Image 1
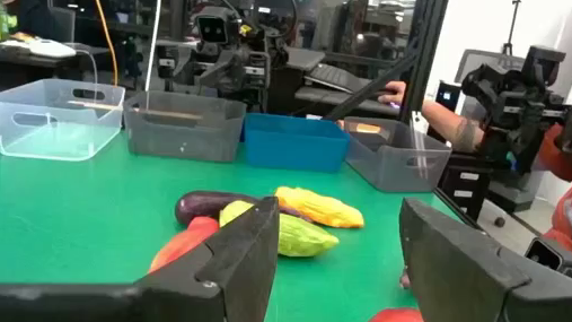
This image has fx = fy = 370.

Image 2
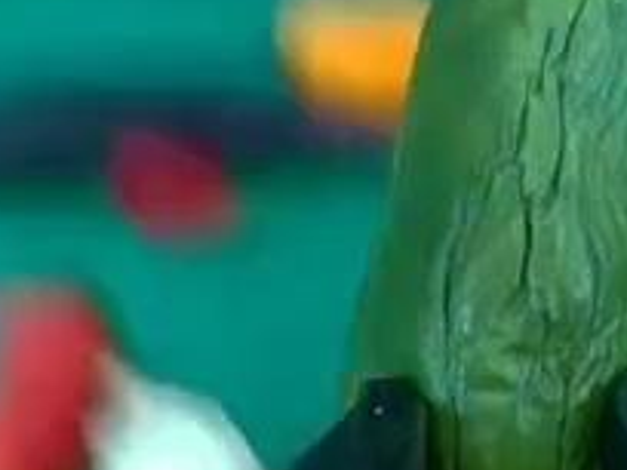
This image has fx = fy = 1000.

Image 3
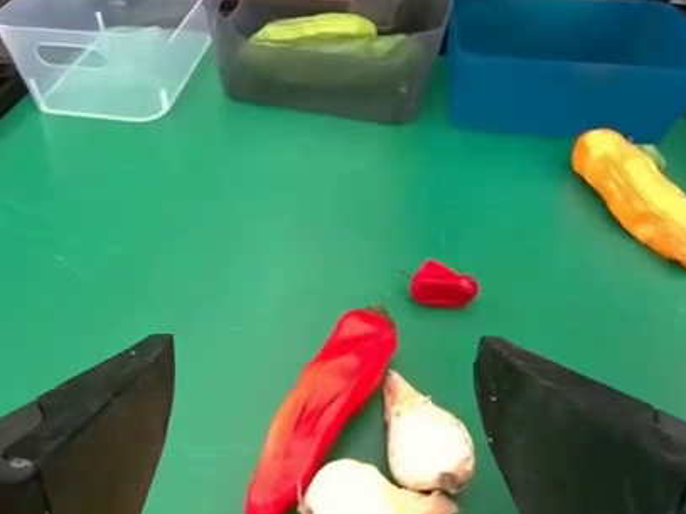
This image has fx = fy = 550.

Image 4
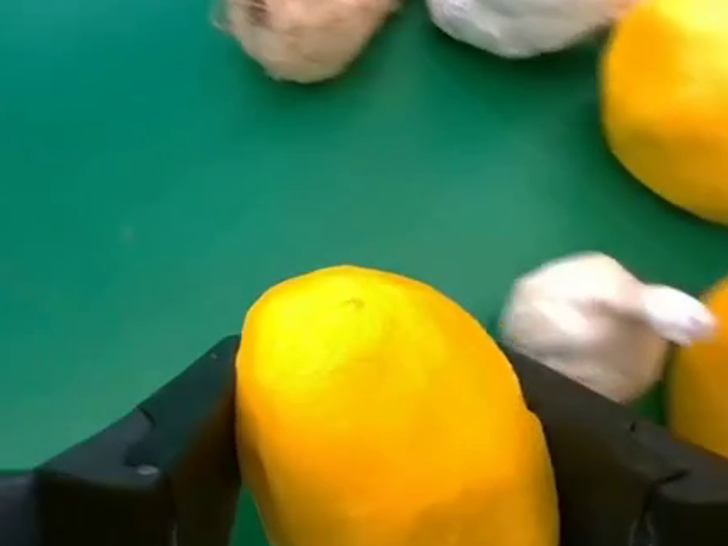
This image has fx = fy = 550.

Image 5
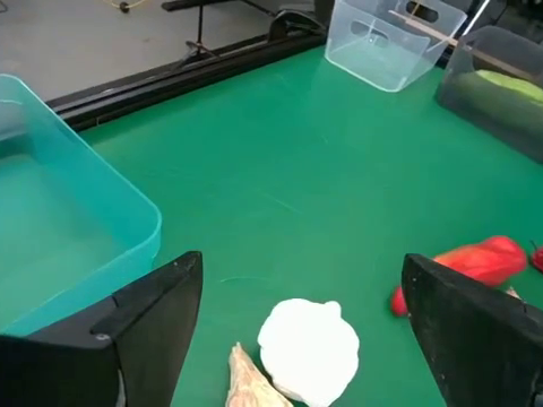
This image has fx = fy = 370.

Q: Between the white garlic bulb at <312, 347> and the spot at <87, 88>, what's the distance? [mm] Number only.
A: 1899
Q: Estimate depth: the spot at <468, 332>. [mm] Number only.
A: 73
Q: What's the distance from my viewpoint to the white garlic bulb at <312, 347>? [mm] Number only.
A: 196
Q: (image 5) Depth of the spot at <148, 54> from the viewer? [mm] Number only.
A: 2088
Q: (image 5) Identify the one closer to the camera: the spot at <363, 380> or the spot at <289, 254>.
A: spot at <363, 380>
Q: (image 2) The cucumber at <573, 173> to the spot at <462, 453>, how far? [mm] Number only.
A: 30
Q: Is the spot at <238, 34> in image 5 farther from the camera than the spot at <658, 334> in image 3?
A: Yes.
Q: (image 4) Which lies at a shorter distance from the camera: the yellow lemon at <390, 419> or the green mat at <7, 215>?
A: yellow lemon
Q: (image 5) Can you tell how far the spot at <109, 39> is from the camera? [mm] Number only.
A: 2112
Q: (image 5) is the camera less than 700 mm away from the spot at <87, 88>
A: No.
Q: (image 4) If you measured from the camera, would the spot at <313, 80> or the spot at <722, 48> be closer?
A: spot at <722, 48>
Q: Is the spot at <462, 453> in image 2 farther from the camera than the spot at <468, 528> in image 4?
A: Yes.
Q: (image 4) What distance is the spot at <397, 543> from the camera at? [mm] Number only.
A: 70
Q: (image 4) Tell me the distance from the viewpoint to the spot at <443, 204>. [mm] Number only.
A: 145
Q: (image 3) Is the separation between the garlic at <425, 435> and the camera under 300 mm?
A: Yes.
